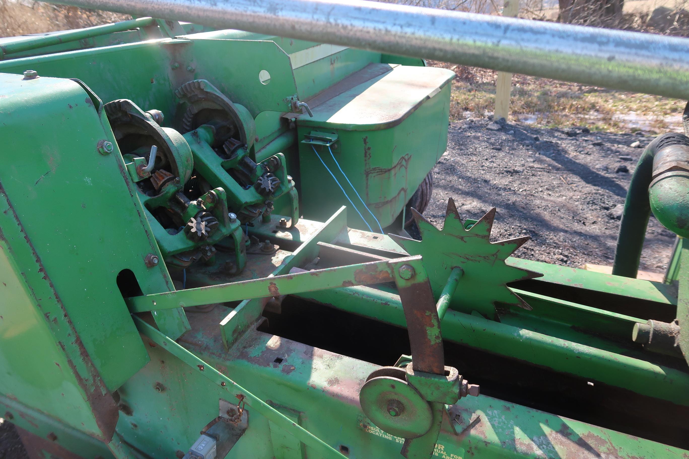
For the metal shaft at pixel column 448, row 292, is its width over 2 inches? no
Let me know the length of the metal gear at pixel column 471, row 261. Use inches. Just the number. 8.6
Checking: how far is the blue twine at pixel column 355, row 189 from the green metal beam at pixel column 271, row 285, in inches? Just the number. 25.5
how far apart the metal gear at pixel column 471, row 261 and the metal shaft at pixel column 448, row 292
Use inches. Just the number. 3.1
